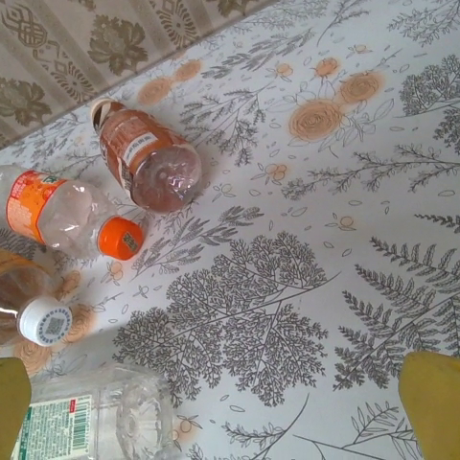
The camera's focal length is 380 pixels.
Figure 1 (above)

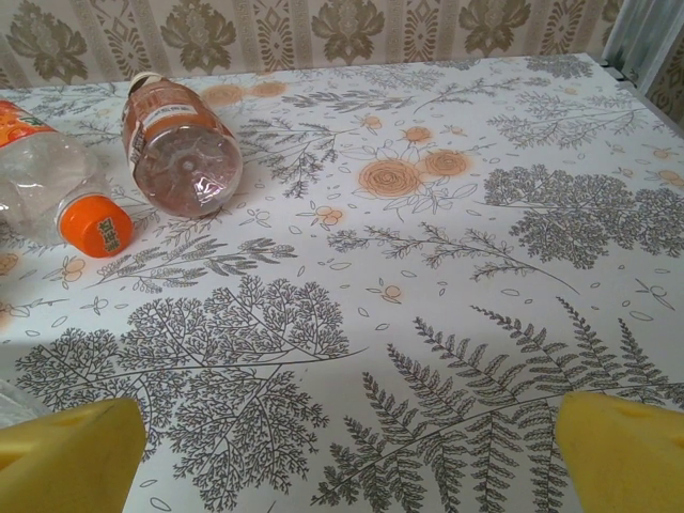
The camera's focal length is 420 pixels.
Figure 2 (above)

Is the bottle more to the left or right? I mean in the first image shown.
left
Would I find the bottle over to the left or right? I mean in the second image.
left
